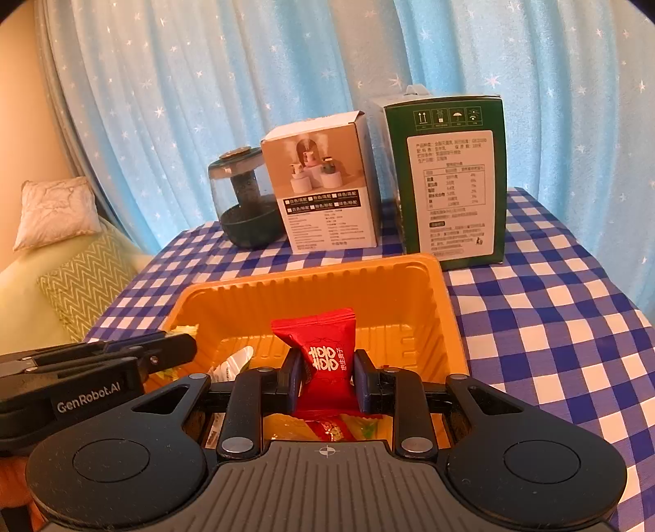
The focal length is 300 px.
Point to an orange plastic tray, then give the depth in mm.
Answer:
(311,287), 296 mm

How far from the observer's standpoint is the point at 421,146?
274 mm

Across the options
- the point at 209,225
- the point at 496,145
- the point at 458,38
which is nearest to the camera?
the point at 496,145

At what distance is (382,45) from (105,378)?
1.949ft

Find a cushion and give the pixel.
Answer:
(57, 213)

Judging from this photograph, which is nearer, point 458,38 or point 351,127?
point 351,127

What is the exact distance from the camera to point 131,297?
0.49 m

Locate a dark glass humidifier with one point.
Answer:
(246, 201)

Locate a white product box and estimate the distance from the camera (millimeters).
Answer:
(328, 184), 400 millimeters

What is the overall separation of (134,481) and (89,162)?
1.55 m

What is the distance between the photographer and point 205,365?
0.31 meters

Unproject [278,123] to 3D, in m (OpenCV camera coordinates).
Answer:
(-0.116, -0.385, 0.661)

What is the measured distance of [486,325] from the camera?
10.87 inches

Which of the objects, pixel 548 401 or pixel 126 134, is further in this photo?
pixel 126 134

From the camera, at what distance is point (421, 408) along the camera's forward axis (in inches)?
2.80

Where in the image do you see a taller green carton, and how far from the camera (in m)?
(448,180), 0.292 m

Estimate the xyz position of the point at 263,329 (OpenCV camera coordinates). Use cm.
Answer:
(-6.9, 5.1, 32.9)

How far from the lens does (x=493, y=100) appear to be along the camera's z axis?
233 mm

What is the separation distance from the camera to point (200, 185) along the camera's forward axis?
0.90m

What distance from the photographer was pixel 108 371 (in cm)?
9.8

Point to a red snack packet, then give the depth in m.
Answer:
(324, 348), 0.134 m

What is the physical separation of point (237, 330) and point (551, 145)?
691mm

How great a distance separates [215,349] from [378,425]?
211mm
